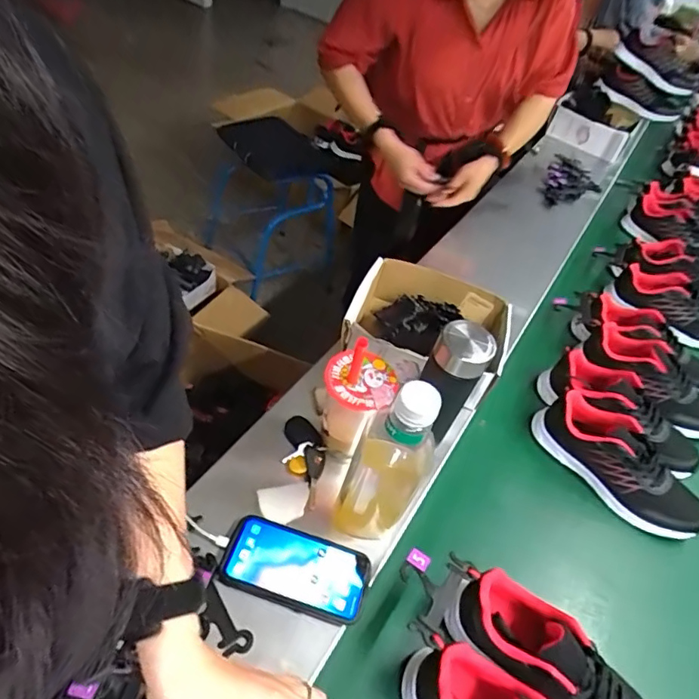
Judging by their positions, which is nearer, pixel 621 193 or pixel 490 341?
pixel 490 341

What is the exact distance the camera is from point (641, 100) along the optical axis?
4.703 feet

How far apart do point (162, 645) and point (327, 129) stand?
1984 millimetres

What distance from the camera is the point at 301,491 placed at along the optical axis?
2.148ft

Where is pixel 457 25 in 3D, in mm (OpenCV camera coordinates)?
(201, -606, 961)

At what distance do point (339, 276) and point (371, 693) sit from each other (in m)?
1.346

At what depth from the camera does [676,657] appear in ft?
2.000

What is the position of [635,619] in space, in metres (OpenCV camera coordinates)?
(0.355, 0.335, 0.638)

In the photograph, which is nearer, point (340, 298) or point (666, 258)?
point (666, 258)

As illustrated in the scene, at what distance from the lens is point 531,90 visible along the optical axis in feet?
3.775

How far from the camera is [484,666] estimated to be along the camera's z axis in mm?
524

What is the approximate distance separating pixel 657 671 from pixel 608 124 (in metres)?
1.325

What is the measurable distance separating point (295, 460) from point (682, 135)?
1582 millimetres

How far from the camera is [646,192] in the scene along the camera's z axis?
1.267 m

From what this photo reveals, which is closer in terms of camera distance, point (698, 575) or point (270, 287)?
point (698, 575)

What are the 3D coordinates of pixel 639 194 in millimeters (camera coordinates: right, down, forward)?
(715, -382, 1266)

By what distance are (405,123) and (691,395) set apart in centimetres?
77.3

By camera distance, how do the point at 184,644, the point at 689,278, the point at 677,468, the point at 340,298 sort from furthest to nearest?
the point at 340,298 > the point at 689,278 > the point at 677,468 > the point at 184,644

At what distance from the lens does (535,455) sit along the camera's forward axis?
0.793 m

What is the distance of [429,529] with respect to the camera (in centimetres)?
71.0

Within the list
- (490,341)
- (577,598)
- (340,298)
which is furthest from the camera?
(340,298)

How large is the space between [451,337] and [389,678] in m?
0.380

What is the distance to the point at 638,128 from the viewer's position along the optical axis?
1419mm
